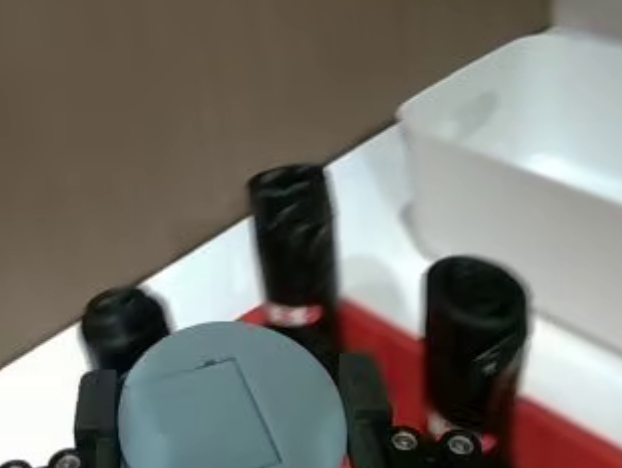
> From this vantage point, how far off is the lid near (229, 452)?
6.9 in
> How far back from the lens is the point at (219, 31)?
23.4 in
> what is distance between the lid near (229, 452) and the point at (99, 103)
16.1 in
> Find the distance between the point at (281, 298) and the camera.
17.4 in
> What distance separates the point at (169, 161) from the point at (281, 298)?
8.3 in
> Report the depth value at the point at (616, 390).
20.7 in
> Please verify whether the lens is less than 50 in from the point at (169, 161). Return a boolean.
true
